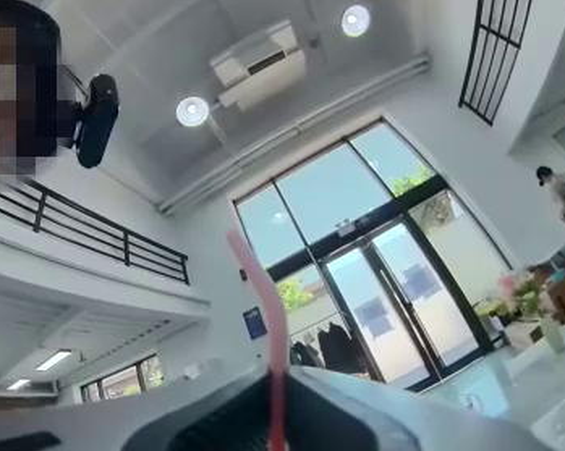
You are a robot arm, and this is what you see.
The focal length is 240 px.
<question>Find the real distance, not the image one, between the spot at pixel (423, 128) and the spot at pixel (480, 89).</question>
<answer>1234 mm</answer>
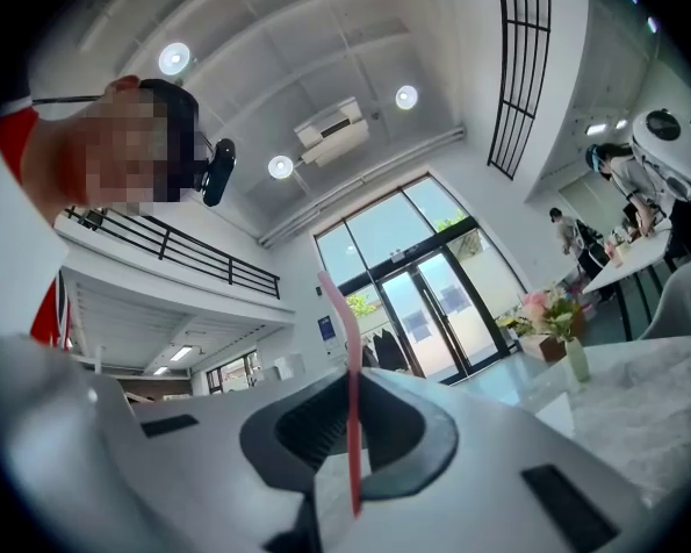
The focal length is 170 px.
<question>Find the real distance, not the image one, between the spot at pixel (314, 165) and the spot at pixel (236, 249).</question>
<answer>2822 mm</answer>
